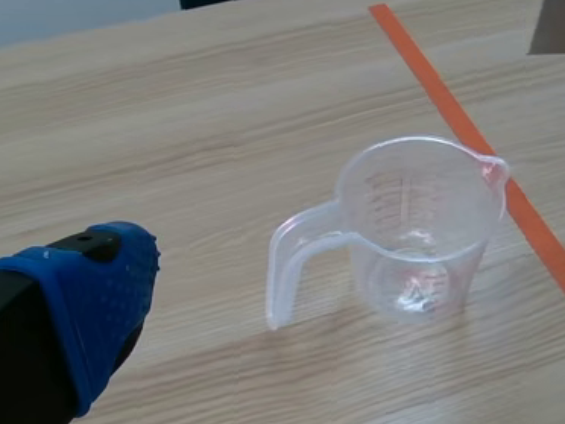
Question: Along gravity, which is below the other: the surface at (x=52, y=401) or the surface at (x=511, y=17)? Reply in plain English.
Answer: It's the surface at (x=511, y=17).

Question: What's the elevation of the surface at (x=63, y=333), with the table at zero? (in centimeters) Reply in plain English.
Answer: Its height is 24.9 cm.

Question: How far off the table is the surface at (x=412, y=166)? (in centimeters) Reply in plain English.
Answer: Its height is 7.0 cm.

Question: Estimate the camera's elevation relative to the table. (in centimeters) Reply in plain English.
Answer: It's 32.6 cm up.

